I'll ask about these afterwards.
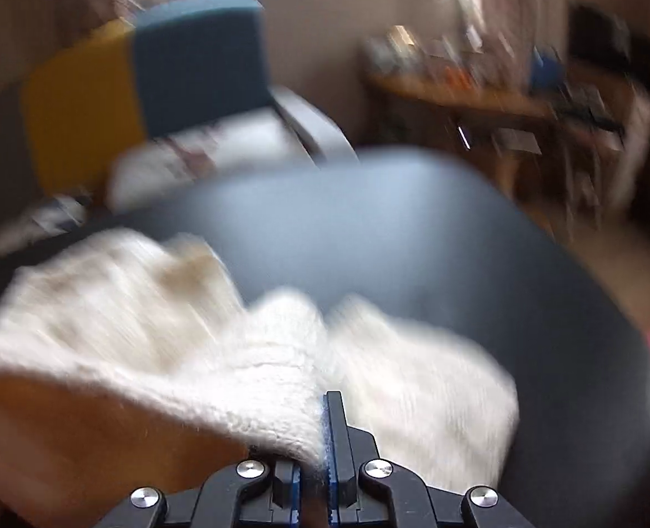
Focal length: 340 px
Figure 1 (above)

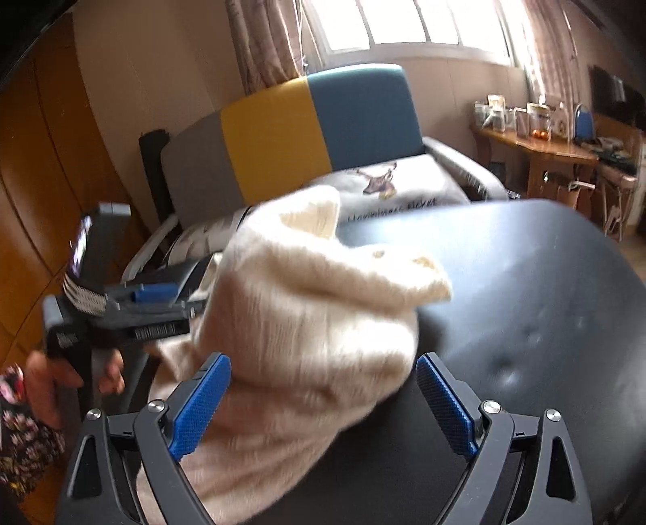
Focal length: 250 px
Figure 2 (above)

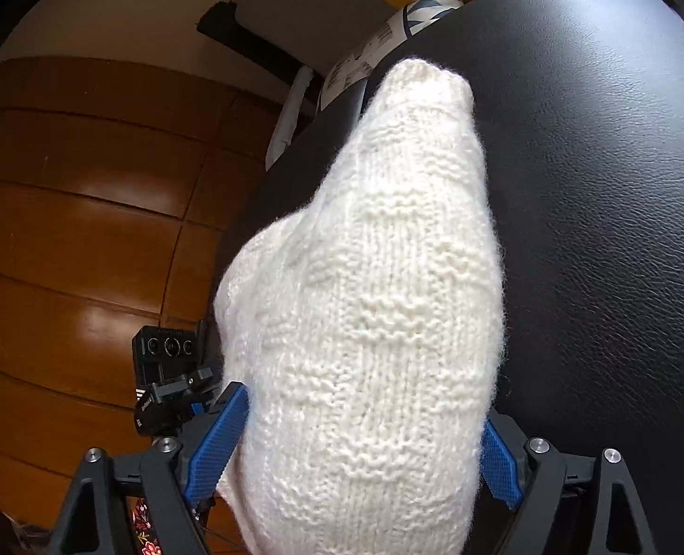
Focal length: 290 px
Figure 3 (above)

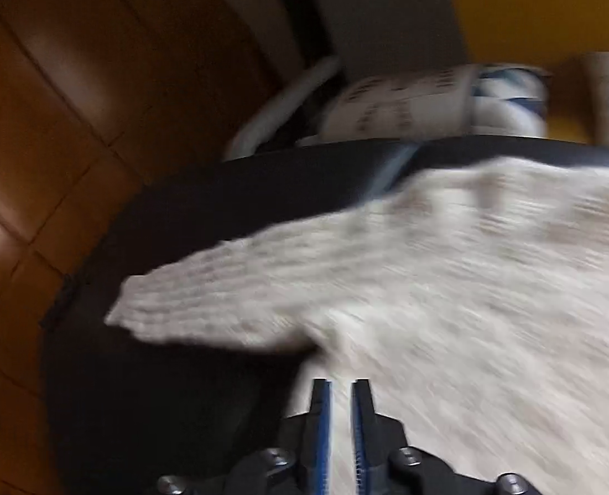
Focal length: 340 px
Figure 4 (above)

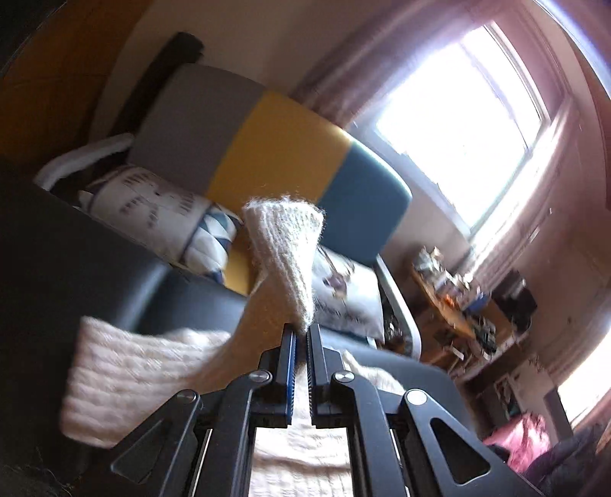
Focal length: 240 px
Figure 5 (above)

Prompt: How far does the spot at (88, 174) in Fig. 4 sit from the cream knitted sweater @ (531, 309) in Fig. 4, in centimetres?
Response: 115.2 centimetres or so.

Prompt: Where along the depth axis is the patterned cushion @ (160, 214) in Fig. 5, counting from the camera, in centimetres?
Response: Depth: 52.4 centimetres.

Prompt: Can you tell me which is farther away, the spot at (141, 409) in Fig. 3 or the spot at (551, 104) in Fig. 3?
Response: The spot at (141, 409) in Fig. 3, it's more distant.

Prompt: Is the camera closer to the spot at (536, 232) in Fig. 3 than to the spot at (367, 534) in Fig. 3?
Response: No.

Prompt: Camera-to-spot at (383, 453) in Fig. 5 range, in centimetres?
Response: It's roughly 4.4 centimetres from the lens.

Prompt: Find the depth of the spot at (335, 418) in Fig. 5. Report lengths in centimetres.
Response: 6.8 centimetres from the camera.

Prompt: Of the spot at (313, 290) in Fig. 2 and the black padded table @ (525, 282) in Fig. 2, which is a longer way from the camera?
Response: The black padded table @ (525, 282) in Fig. 2, it's more distant.

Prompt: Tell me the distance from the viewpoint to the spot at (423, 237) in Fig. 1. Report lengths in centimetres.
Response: Approximately 32.5 centimetres.

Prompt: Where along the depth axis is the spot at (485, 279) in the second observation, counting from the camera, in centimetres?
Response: Depth: 28.0 centimetres.

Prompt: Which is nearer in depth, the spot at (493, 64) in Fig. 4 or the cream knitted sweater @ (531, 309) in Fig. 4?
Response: Pretty sure it's the cream knitted sweater @ (531, 309) in Fig. 4.

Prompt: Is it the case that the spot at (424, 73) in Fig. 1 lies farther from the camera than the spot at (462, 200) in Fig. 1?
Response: Yes.

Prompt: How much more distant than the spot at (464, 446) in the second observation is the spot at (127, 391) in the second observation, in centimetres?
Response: Something like 23.7 centimetres.

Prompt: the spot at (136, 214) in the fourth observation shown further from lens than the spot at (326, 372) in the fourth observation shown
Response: Yes.

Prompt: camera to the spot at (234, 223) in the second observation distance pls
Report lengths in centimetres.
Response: Depth: 81.9 centimetres.

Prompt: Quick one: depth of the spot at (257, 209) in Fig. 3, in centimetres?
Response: The depth is 57.0 centimetres.

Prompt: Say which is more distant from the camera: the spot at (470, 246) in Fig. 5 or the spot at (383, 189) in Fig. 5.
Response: Probably the spot at (470, 246) in Fig. 5.

